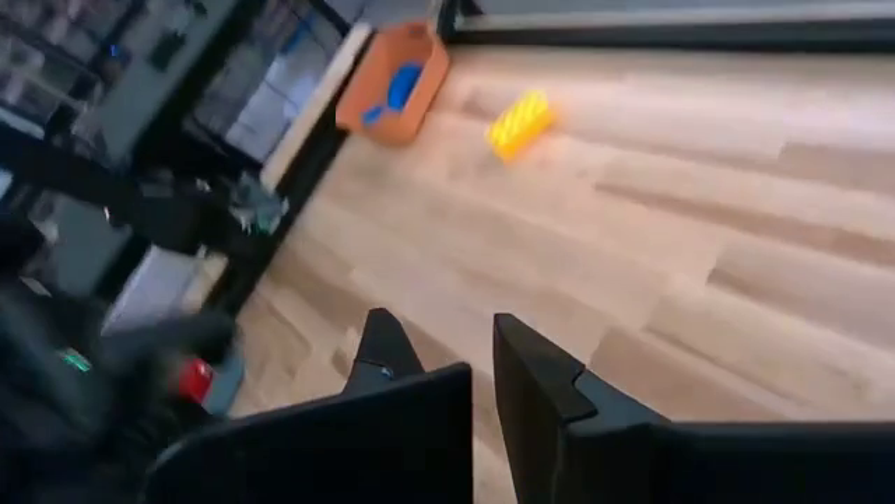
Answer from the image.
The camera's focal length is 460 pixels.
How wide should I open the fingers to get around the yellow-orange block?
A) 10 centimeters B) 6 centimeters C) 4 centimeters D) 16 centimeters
C
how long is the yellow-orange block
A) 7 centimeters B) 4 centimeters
A
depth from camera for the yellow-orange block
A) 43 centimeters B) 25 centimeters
A
